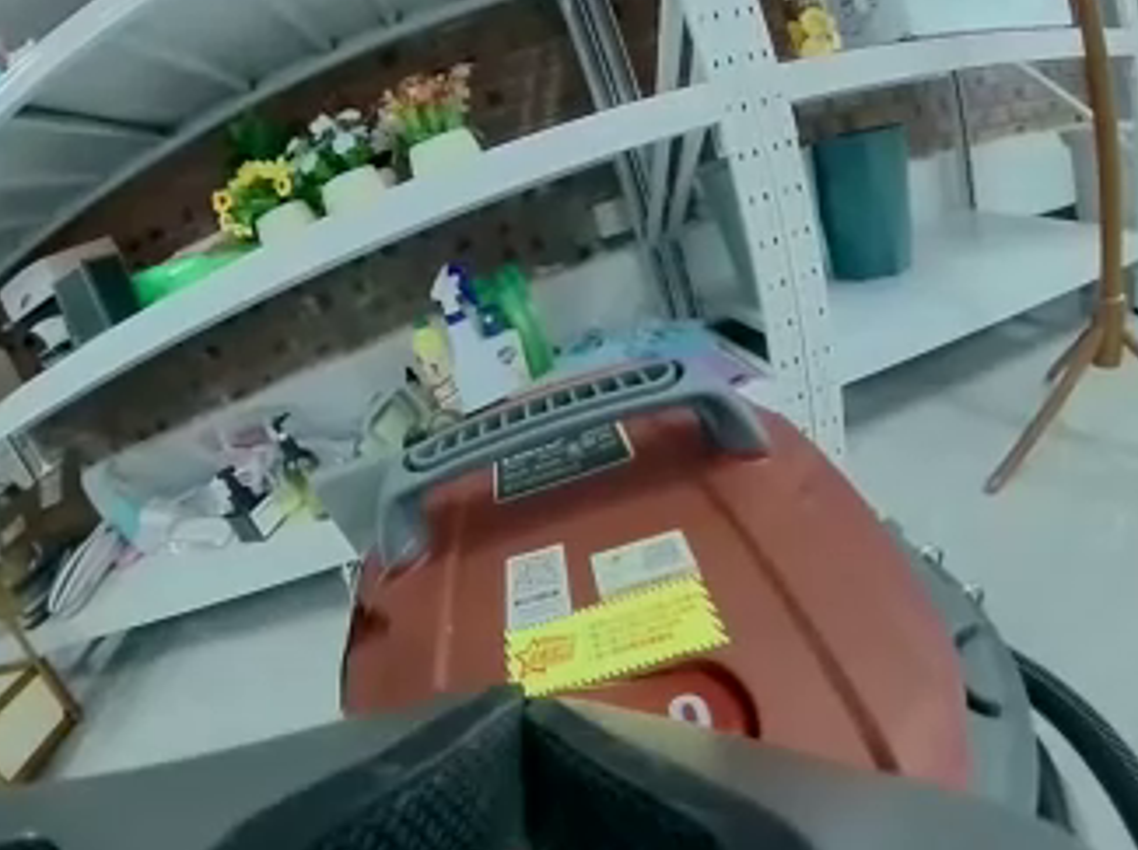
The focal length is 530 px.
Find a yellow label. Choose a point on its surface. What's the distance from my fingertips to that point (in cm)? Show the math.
Where the fingertips would meet: pixel (503, 687), depth: about 10.7 cm
Yellow label: pixel (660, 624), depth: about 14.3 cm
Forward = object depth - fingertip depth = 14.3 - 10.7 = 3.6 cm
Right of the fingertips: about 4.2 cm
Down from the fingertips: about 0.0 cm
Straight-line distance = sqrt(forward^2 + right^2 + down^2) = sqrt(3.6^2 + 4.2^2 + 0.0^2) = 5.5 cm
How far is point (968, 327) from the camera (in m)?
0.74
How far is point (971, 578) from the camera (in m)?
0.52
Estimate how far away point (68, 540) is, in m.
1.00
